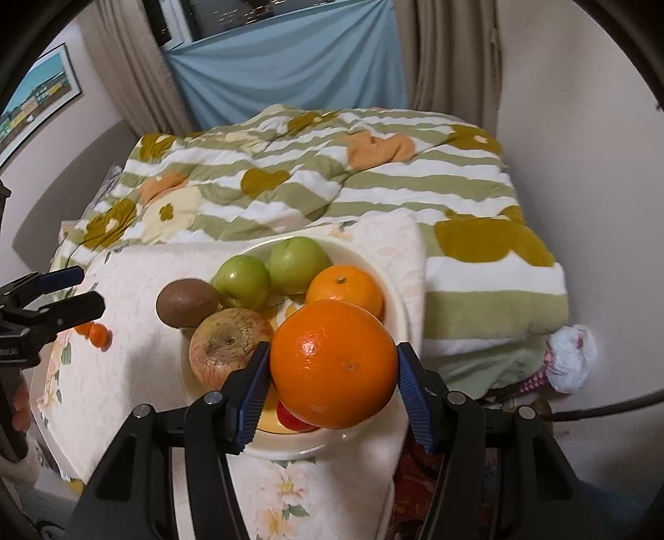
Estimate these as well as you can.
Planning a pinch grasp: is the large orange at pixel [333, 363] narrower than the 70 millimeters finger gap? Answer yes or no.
yes
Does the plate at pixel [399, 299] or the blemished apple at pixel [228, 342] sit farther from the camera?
the plate
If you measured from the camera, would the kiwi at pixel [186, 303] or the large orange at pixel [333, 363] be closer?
the large orange
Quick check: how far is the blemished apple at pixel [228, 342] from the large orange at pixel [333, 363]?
98 millimeters
